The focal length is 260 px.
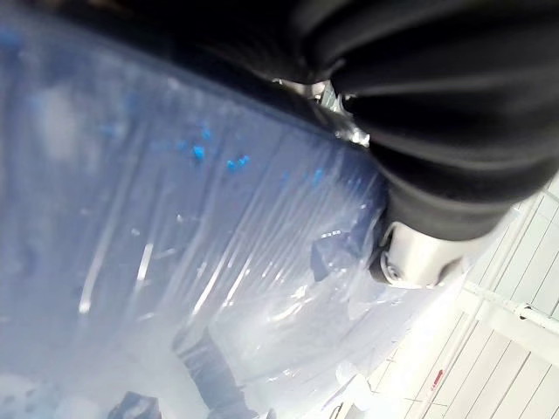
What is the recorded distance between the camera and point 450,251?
4.01 inches

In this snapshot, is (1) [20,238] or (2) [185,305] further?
(2) [185,305]

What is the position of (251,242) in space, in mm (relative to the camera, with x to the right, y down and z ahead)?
(-12, 8, 87)

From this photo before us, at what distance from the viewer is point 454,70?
5.3 cm

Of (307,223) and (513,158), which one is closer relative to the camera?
(513,158)

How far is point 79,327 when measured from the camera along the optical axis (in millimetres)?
76

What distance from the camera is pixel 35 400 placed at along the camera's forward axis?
0.079 m

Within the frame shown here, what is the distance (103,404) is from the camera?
9.6 centimetres

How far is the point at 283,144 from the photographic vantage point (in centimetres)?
7.3

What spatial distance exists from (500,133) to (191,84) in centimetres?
6.4

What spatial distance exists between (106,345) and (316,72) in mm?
104

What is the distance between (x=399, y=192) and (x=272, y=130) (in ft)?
0.169

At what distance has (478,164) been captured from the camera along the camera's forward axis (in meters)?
0.067

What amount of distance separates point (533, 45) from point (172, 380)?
0.141 metres

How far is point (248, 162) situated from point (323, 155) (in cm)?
2.4

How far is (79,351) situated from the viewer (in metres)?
0.080

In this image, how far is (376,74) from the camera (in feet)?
0.214

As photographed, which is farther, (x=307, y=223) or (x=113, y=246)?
(x=307, y=223)

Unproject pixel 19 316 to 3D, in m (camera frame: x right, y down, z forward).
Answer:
(-0.067, 0.025, 0.066)

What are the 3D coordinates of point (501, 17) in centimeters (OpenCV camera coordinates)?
(3.5, -3.3, 4.3)
